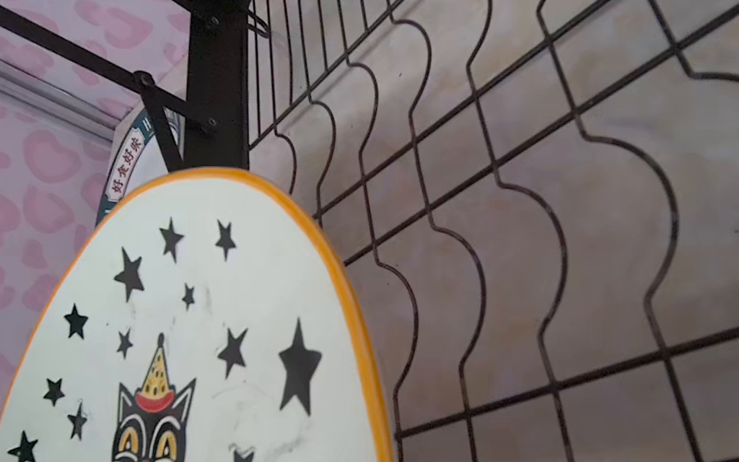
measured depth of pixel [278, 250] ... 4.9 inches
viewer distance to pixel [311, 251] ... 4.5 inches
range pixel [311, 251] to pixel [272, 330] ... 0.9 inches
